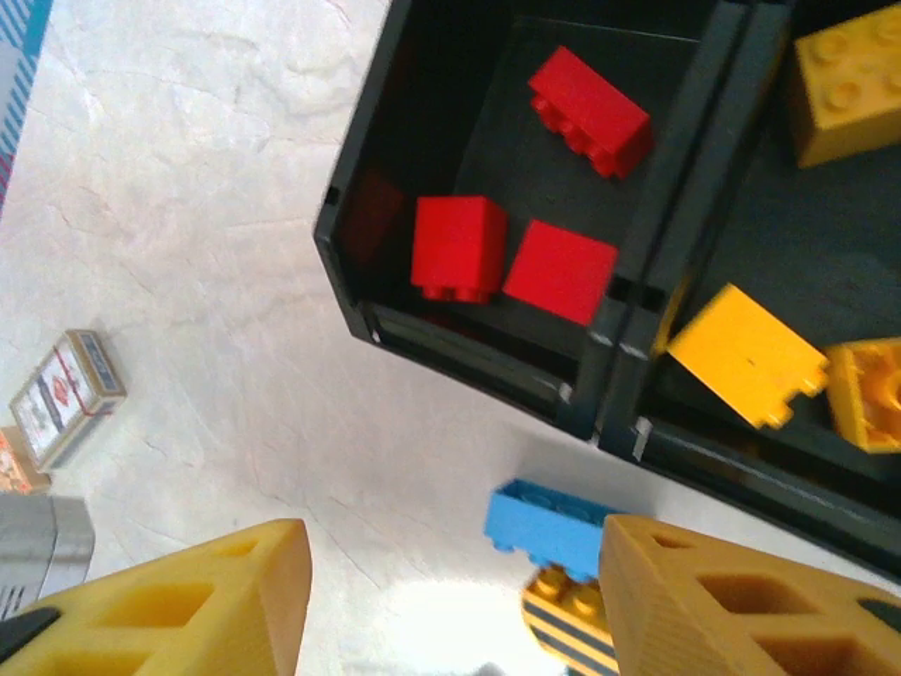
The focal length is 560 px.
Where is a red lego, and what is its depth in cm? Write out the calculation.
Pixel: (577, 104)
Edges: (538, 71), (641, 158)
Span in the image = sqrt((641 - 538)^2 + (158 - 71)^2) = 135 px
Real span ≈ 5.5 cm
Distance = focal length * real span / span in the image = 560 * 5.5 / 135 = 22.8 cm
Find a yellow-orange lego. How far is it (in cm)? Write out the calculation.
Pixel: (736, 348)
Edges: (700, 313), (793, 395)
Span in the image = sqrt((793 - 700)^2 + (395 - 313)^2) = 124 px
Real span ≈ 4.0 cm
Distance = focal length * real span / span in the image = 560 * 4.0 / 124 = 18.1 cm
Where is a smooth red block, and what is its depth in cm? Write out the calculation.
Pixel: (561, 273)
Edges: (546, 309), (576, 233)
Span in the image = sqrt((576 - 546)^2 + (309 - 233)^2) = 82 px
Real span ≈ 3.1 cm
Distance = focal length * real span / span in the image = 560 * 3.1 / 82 = 21.2 cm
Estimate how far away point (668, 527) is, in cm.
8.4
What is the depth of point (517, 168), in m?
0.259
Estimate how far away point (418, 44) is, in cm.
21.1
